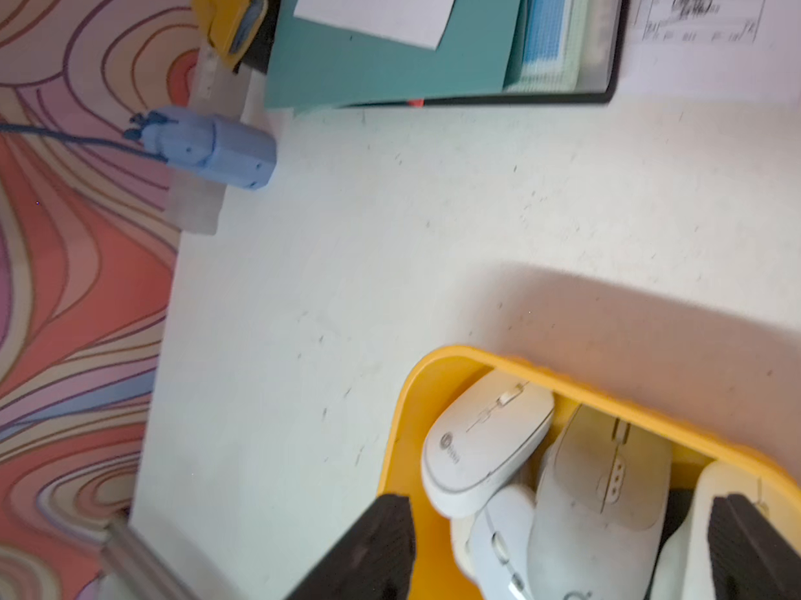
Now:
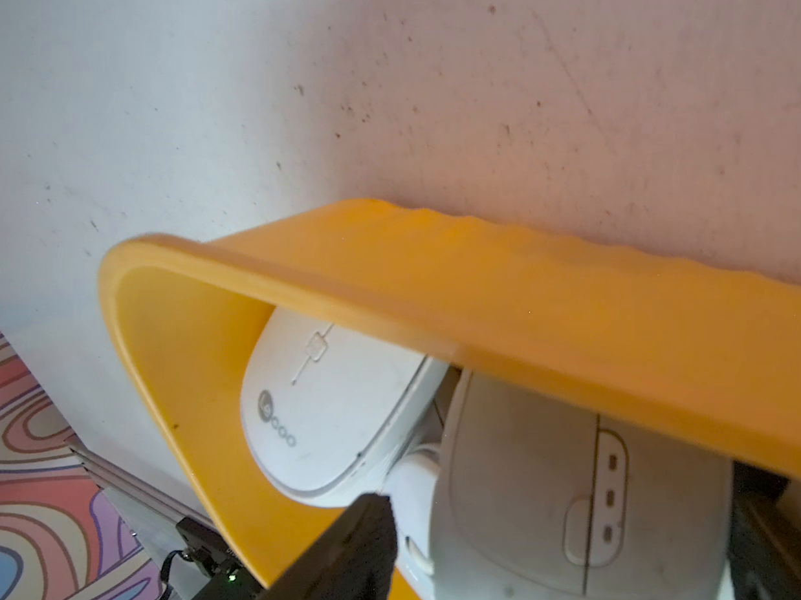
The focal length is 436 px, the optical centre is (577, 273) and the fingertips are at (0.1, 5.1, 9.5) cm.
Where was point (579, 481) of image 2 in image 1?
[606, 468]
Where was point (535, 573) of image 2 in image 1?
[583, 498]
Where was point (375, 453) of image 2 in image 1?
[495, 477]
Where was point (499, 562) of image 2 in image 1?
[569, 492]
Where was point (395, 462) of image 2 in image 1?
[499, 490]
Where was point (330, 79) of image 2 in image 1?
[517, 305]
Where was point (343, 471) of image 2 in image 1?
[477, 482]
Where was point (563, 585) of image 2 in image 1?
[593, 505]
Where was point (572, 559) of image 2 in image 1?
[599, 496]
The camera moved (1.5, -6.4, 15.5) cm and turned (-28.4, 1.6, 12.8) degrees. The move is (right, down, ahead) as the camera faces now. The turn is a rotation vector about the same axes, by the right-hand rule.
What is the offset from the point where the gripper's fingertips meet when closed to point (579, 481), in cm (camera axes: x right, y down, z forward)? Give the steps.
Same point in image 1: (606, 468)
Lens distortion: small
Corrected for the turn = (606, 468) rotated by (28.4, -1.6, -12.8) degrees = (608, 233)
Disparity in y = 233 - 481 = -248 px
Pixels from centre = 233 - 273 = -40 px
Depth = (focal length * move down - pixels from centre * move ahead) / disparity = (436 * (-6.4) - (-40) * 15.5) / (-248) = (-2790.4 - (-620)) / (-248) = -2170.4 / (-248) = 8.8 cm
Right of the camera ≈ 0.0 cm
Down from the camera ≈ 3.9 cm
From the fingertips = (right, down, depth) - fingertips = (0.0, 3.9, 8.8) - (0.1, 5.1, 9.5) = (-0.1, -1.2, -0.7) cm
Between the fingers? maybe
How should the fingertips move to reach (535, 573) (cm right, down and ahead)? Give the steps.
Same point in image 1: (583, 498)
Lens distortion: small
Corrected for the turn = (583, 498) rotated by (28.4, -1.6, -12.8) degrees = (592, 261)
Disparity in y = 261 - 573 = -312 px
Pixels from centre = 261 - 273 = -12 px
Depth = (focal length * move down - pixels from centre * move ahead) / disparity = (436 * (-6.4) - (-12) * 15.5) / (-312) = (-2790.4 - (-186)) / (-312) = -2604.4 / (-312) = 8.3 cm
Right of the camera ≈ -0.8 cm
Down from the camera ≈ 5.4 cm
From the fingertips = (right, down, depth) - fingertips = (-0.8, 5.4, 8.3) - (0.1, 5.1, 9.5) = (-0.9, 0.3, -1.2) cm
Between the fingers? yes
